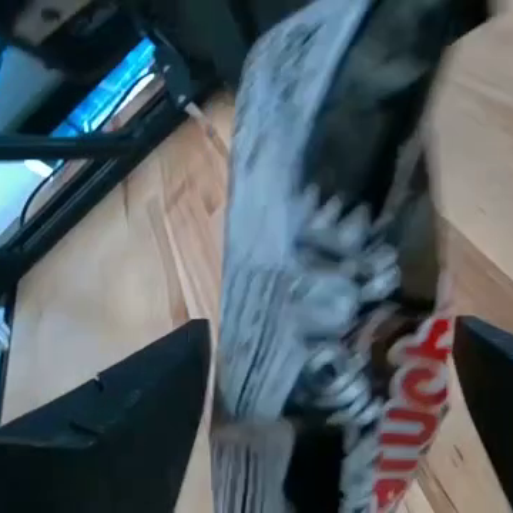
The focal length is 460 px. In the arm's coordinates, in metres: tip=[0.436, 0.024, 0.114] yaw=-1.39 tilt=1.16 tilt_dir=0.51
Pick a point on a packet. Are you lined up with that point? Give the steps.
Packet: pixel (302, 271)
Where the gripper would land if lowered straight down: (332, 336)
Error right in the image ≈ 0.015 m (measured in the arm's xy plane; from this camera angle, the point appears left of the landing spot)
Error up in the image ≈ -0.010 m (measured in the arm's xy plane; from this camera angle, the point appears above the landing spot)
Image right, in the arm's axes = (cos(yaw), sin(yaw)) = (cos(-1.39), sin(-1.39)) = (0.180, -0.984)
Image up, in the arm's axes = (-sin(yaw), cos(yaw)) = (0.984, 0.180)
Move = error right * image right + error up * image up = 0.015 * (0.180, -0.984) + (-0.010) * (0.984, 0.180) = (-0.007, -0.017) m
Target = tip + move = (0.436, 0.024) + (-0.007, -0.017) = (0.429, 0.007) m
Distance to move = sqrt((-0.007)^2 + (-0.017)^2) = 0.018 m
Lined up (within 0.02 m)? 0.018 < 0.02, so yes
